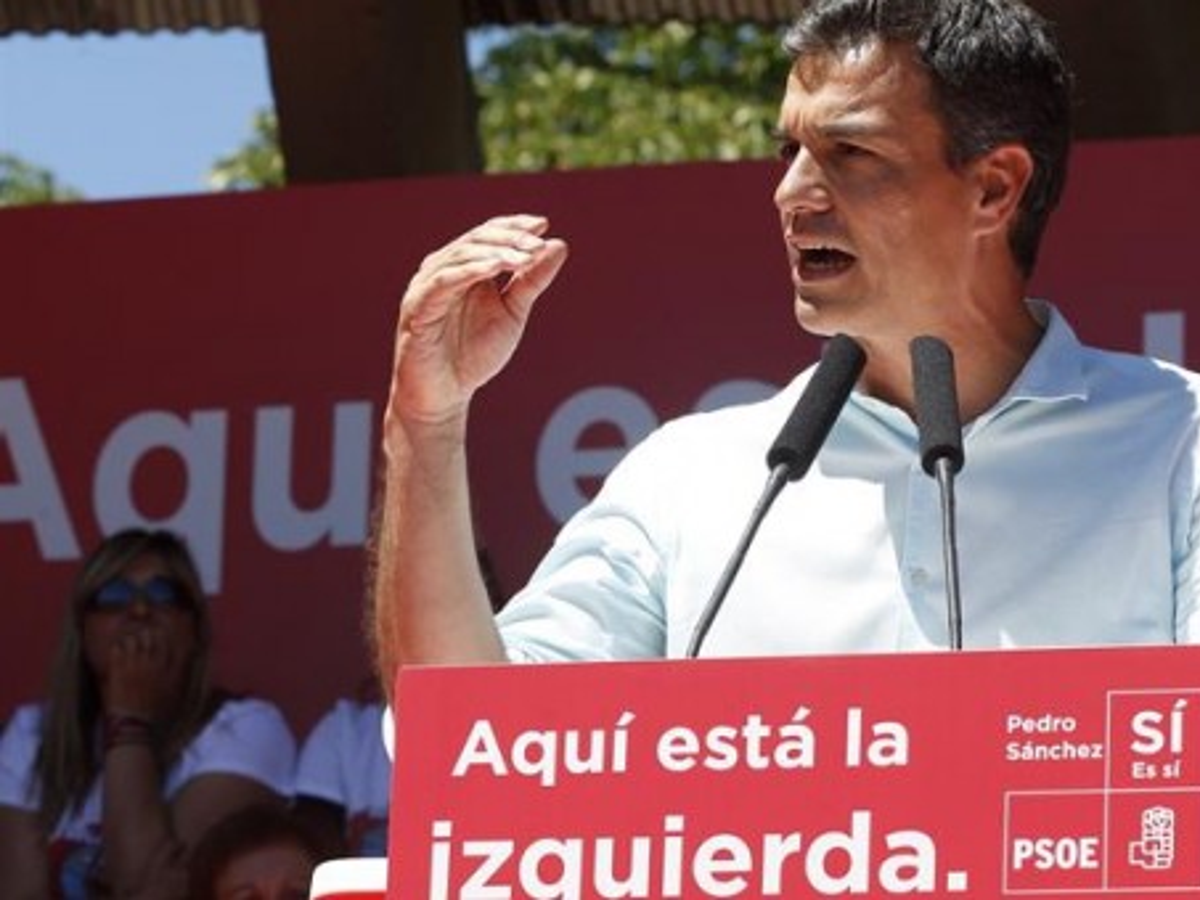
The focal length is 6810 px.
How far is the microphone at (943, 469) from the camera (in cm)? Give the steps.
Edge pixels: (925, 335), (961, 648)
True size across the view ≈ 26.8 cm
Apparent size = √((961 − 925)² + (648 − 335)²) = 315 px
Depth = focal length × true size / apparent size = 6810 × 26.8 / 315 = 579.4 cm
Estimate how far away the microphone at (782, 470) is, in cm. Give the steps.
Edge pixels: (854, 339), (686, 650)
True size across the view ≈ 30.3 cm
Apparent size = √((854 − 686)² + (650 − 339)²) = 353 px
Depth = focal length × true size / apparent size = 6810 × 30.3 / 353 = 584.5 cm
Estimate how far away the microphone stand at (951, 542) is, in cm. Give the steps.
Edge pixels: (944, 457), (955, 650)
True size across the view ≈ 15.7 cm
Apparent size = √((955 − 944)² + (650 − 457)²) = 193 px
Depth = focal length × true size / apparent size = 6810 × 15.7 / 193 = 554.0 cm
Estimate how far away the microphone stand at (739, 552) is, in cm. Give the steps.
Edge pixels: (785, 466), (689, 658)
True size across the view ≈ 17.4 cm
Apparent size = √((785 − 689)² + (658 − 466)²) = 215 px
Depth = focal length × true size / apparent size = 6810 × 17.4 / 215 = 551.1 cm
